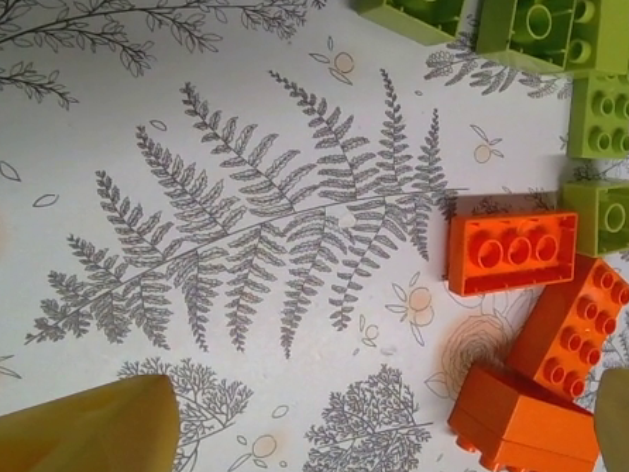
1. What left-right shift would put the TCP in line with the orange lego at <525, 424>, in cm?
Estimate: 5.9 centimeters to the right.
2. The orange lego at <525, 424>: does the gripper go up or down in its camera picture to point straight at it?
Down.
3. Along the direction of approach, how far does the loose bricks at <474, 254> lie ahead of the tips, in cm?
12.2 centimeters more.
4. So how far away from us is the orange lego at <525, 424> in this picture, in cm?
Around 22.2 centimeters.
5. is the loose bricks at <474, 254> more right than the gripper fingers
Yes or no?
Yes
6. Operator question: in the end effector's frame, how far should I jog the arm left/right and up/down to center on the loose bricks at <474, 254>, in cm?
Move 3.8 centimeters to the right and 4.8 centimeters down.
